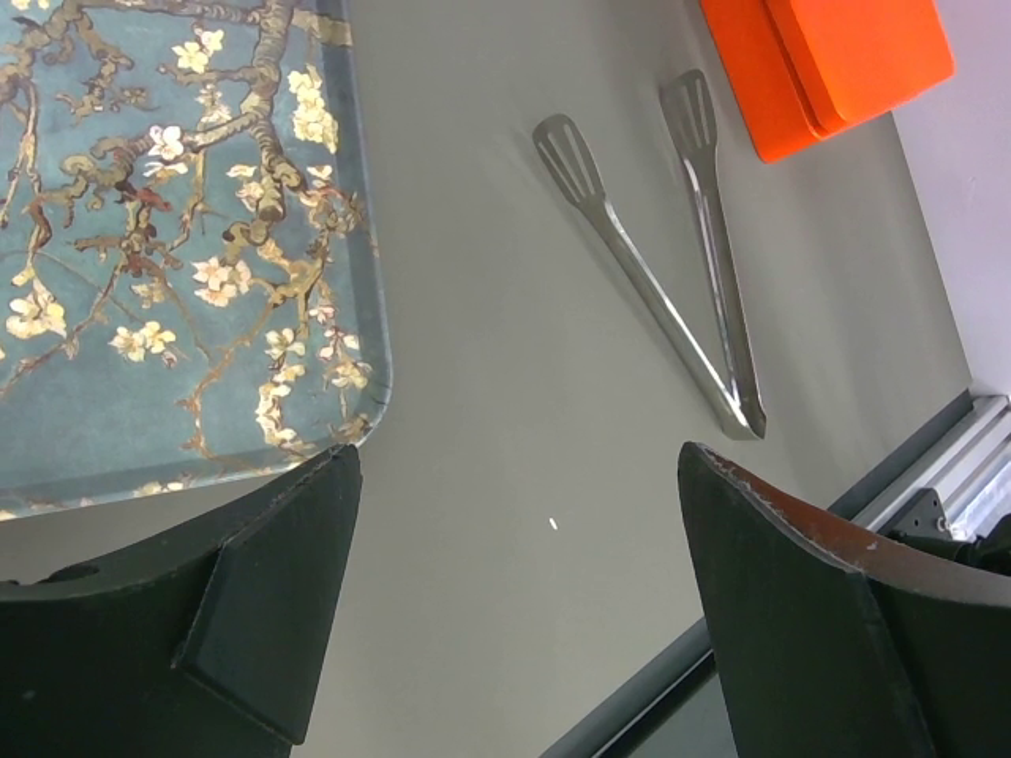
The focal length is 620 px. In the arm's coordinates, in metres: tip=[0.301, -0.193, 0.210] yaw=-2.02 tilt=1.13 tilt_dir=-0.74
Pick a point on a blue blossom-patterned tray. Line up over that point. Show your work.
Blue blossom-patterned tray: pixel (195, 322)
Where the gripper would land: (330, 475)
Error right in the picture ≈ -0.067 m
Error up in the picture ≈ 0.070 m
Picture right, in the arm's axes = (cos(yaw), sin(yaw)) = (cos(-2.02), sin(-2.02)) = (-0.434, -0.901)
Picture up, in the arm's axes = (-sin(yaw), cos(yaw)) = (0.901, -0.434)
Move = error right × picture right + error up × picture up = -0.067 × (-0.434, -0.901) + 0.070 × (0.901, -0.434) = (0.092, 0.030) m
Target = tip + move = (0.301, -0.193) + (0.092, 0.030) = (0.393, -0.163) m
Distance to move = √(0.092² + 0.030²) = 0.097 m
Lined up before the move (within 0.02 m)? 0.097 ≥ 0.02, so no
